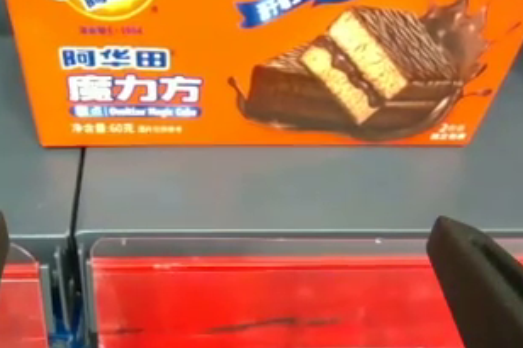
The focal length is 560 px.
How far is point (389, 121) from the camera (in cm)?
20.8
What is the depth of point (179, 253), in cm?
19.0
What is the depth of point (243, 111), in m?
0.20
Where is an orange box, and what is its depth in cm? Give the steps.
Position in the image: (265, 44)
Endpoints: (19, 44), (520, 44)
Size in the image = 520 − 19 = 501 px
Actual size ≈ 16.6 cm
Depth = focal length × actual size ÷ size in the image = 560 × 16.6 ÷ 501 = 18.6 cm
